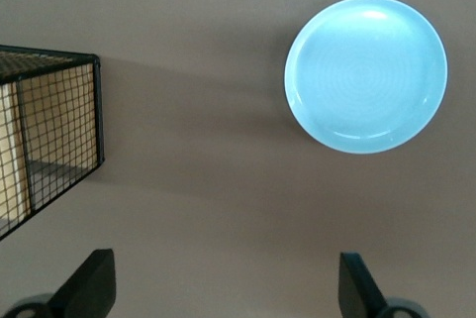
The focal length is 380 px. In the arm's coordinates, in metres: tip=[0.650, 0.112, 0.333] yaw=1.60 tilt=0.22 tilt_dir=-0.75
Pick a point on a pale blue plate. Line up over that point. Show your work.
Pale blue plate: at (366, 70)
Where the gripper would land: (285, 98)
Error right in the picture ≈ 0.096 m
Error up in the picture ≈ 0.036 m
Picture right, in the arm's axes = (cos(yaw), sin(yaw)) = (cos(1.60), sin(1.60)) = (-0.029, 1.000)
Picture up, in the arm's axes = (-sin(yaw), cos(yaw)) = (-1.000, -0.029)
Move = error right × picture right + error up × picture up = 0.096 × (-0.029, 1.000) + 0.036 × (-1.000, -0.029) = (-0.039, 0.095) m
New position = tip + move = (0.650, 0.112) + (-0.039, 0.095) = (0.611, 0.207) m
Length of the move = √((-0.039)² + 0.095²) = 0.103 m
Lined up to begin with (within 0.02 m)? 0.103 ≥ 0.02, so no
